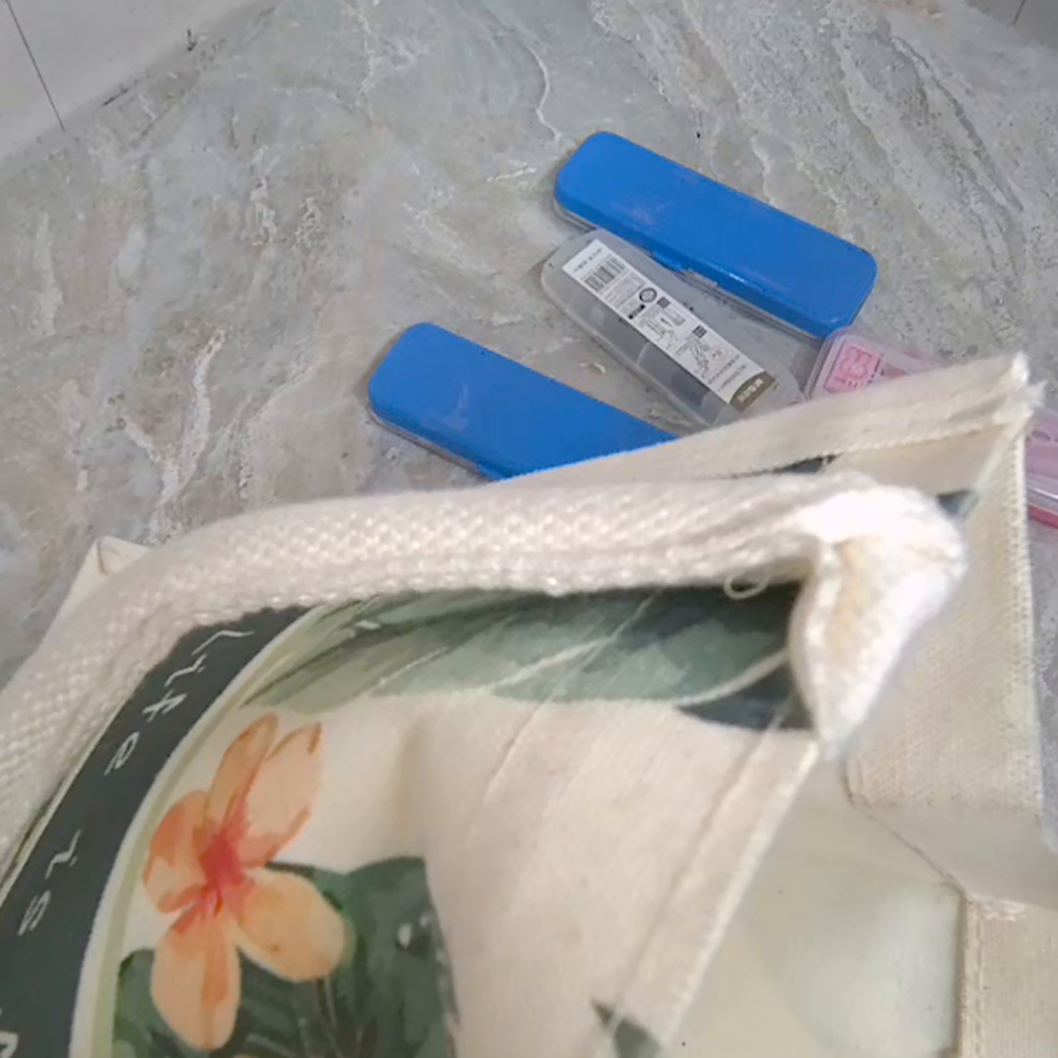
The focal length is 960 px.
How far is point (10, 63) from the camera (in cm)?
48.8
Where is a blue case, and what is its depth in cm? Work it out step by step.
Pixel: (758, 253)
Opposite edges: (563, 162), (862, 305)
Size in pixels = √((862 − 563)² + (305 − 162)²) = 331 px
Actual size ≈ 16.1 cm
Depth = focal length × actual size / size in pixels = 960 × 16.1 / 331 = 46.7 cm
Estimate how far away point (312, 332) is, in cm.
45.0
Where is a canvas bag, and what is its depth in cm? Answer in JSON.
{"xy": [342, 846], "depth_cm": 11.0}
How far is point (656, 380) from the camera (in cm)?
43.7
